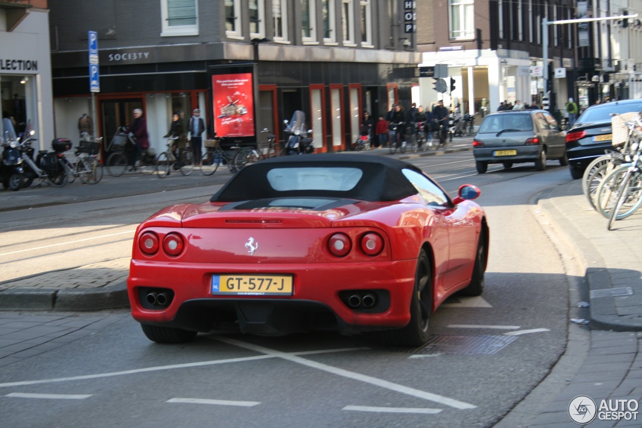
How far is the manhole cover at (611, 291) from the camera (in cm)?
682.4
